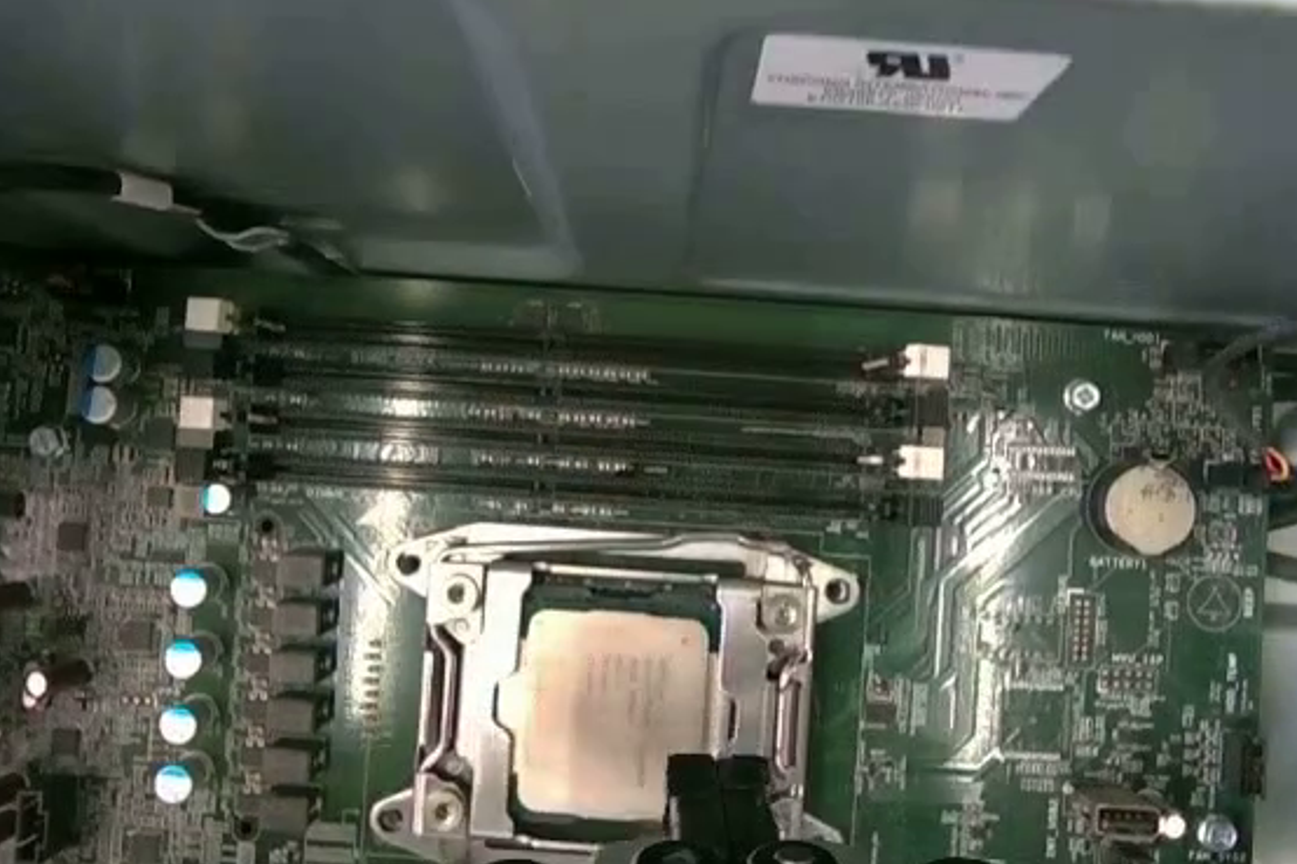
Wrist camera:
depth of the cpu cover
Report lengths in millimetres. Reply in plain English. 201 mm from the camera.
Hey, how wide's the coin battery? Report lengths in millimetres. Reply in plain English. About 22 mm.
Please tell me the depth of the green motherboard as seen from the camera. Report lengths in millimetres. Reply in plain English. Maybe 204 mm.
